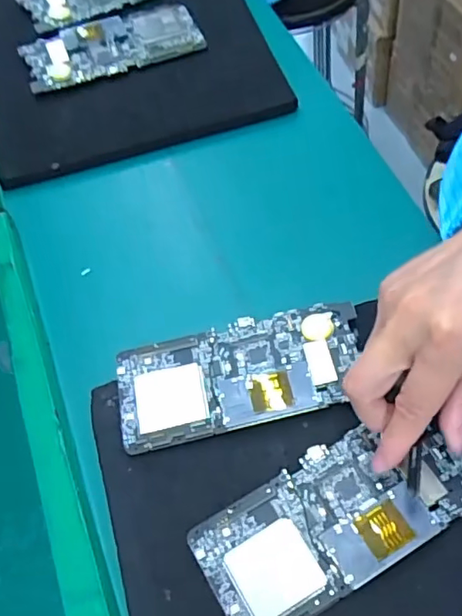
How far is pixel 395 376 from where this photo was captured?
273 mm

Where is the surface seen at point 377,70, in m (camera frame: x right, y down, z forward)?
(0.381, -0.595, 1.503)

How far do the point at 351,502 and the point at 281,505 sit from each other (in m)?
0.04

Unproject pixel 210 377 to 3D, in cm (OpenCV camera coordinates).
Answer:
(-1.2, 4.5, 34.8)

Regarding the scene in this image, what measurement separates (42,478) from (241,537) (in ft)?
0.40

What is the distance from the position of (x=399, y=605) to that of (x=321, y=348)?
0.15m

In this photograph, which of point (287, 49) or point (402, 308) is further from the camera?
point (287, 49)

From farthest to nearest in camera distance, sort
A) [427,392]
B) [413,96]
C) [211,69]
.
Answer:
[413,96], [211,69], [427,392]

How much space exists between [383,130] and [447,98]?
315 mm

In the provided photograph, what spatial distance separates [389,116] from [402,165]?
0.13 m

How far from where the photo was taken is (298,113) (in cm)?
49.5

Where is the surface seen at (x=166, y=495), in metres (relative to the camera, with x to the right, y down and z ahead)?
(-0.037, 0.107, 0.312)

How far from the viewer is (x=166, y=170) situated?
1.609 feet

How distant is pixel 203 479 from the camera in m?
0.31

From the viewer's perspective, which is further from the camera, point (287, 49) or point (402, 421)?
point (287, 49)

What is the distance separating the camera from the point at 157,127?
60.9cm

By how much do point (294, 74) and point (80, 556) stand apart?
1.331ft

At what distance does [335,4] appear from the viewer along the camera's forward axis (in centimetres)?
108.2

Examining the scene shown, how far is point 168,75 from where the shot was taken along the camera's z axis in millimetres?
559

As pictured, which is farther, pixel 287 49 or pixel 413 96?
pixel 413 96

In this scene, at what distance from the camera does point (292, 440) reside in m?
0.32

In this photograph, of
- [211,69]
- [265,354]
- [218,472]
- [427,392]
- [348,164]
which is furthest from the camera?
[211,69]

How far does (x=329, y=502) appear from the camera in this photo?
0.29m
